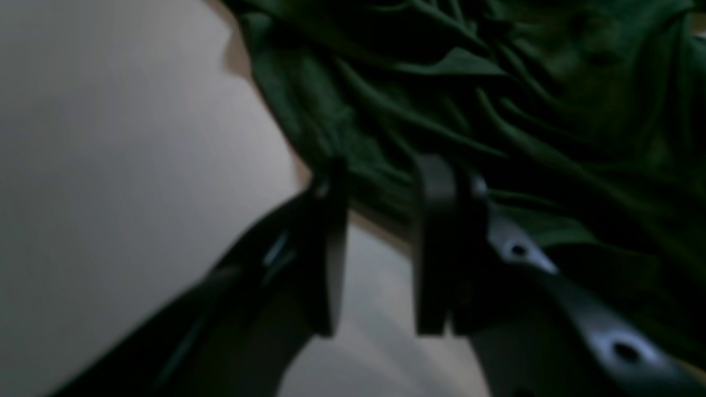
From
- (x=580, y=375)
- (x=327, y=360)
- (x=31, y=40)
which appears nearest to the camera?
(x=580, y=375)

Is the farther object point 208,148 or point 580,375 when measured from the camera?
point 208,148

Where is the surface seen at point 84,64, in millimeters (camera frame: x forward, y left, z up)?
(247, 146, 73)

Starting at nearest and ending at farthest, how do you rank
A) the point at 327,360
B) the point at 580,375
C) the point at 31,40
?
the point at 580,375 → the point at 327,360 → the point at 31,40

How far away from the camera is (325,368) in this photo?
178mm

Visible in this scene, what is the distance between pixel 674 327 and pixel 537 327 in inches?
7.02

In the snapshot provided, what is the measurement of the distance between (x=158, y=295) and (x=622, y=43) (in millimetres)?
319

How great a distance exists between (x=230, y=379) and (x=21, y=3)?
298 mm

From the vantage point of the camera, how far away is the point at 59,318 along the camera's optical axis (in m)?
0.18

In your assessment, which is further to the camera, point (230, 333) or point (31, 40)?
point (31, 40)

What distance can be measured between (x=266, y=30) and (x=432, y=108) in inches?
4.43

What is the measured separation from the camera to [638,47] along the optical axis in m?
0.27

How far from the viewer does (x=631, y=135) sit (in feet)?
0.78

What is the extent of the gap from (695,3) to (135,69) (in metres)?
0.42

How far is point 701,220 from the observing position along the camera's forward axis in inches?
7.62

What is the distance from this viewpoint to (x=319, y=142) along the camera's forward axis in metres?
0.23

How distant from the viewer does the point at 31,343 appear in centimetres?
17.7

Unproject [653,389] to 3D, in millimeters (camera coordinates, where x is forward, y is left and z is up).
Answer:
(46, -37, -23)

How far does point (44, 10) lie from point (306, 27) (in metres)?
0.15

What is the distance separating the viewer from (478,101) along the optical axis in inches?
9.35

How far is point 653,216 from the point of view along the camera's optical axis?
192 mm

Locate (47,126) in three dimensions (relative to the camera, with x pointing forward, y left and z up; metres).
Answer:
(0.227, 0.153, 0.036)
